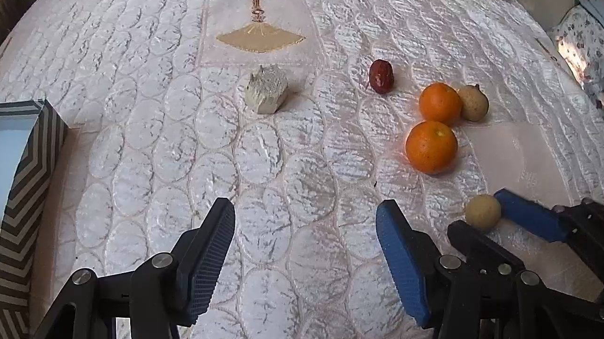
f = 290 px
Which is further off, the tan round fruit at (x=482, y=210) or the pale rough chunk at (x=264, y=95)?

The pale rough chunk

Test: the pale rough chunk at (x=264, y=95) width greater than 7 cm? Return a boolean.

False

